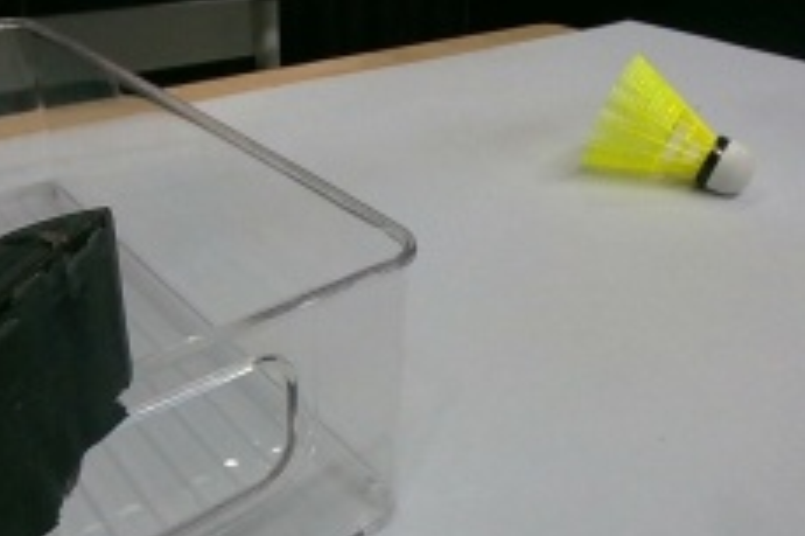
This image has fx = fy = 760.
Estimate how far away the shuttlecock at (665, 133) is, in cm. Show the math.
True span ≈ 7.9 cm
Endpoints: (603, 107), (751, 170)
Span in pixels = √((751 - 603)² + (170 - 107)²) = 161 px
Depth = focal length · true span / span in pixels = 760 · 7.9 / 161 = 37.3 cm
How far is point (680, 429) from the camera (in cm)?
23.1
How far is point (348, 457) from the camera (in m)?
0.172
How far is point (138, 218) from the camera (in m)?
0.286
